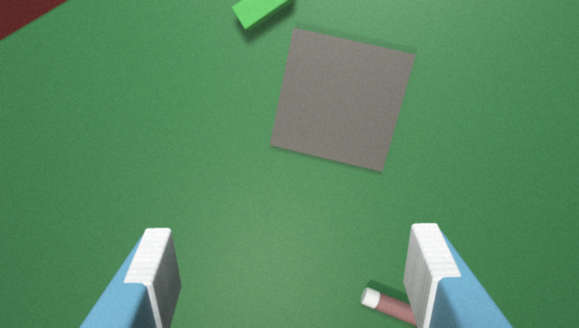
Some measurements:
How far is the marker from where the fingertips are? Answer: 30.4 centimetres.
How should I move, left or right, to get my gripper in line with the tile at pixel (340, 98)? Answer: Right.
What's the camera's distance to the tile at pixel (340, 98)? Answer: 35.9 centimetres.
Do you know how far the fingertips are from the block at pixel (257, 11)? Answer: 25.6 centimetres.
Where does point (269, 70) sit, left or right, with respect to the gripper? Answer: Left.
